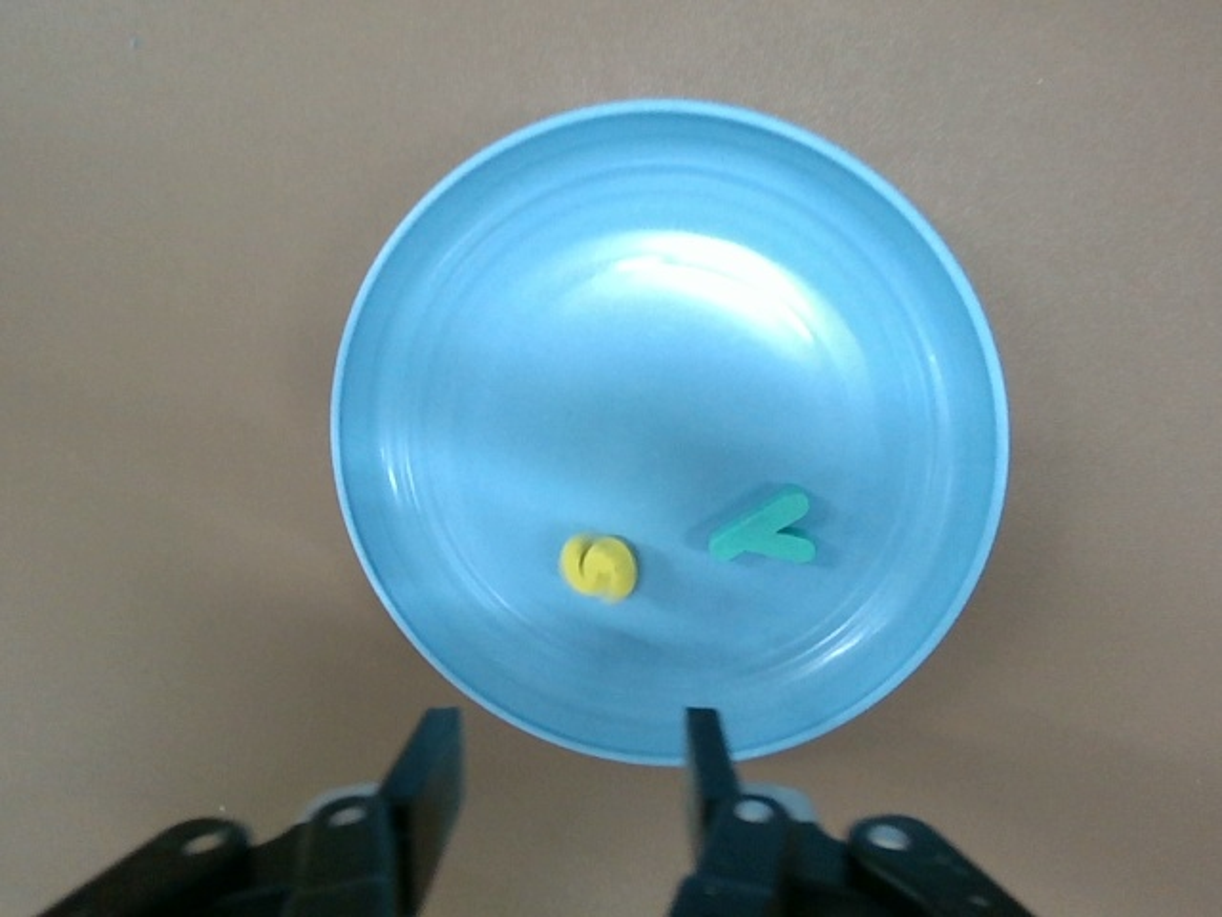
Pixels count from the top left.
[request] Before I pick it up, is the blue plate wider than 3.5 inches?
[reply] yes
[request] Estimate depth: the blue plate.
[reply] The blue plate sits about 8.9 inches away.
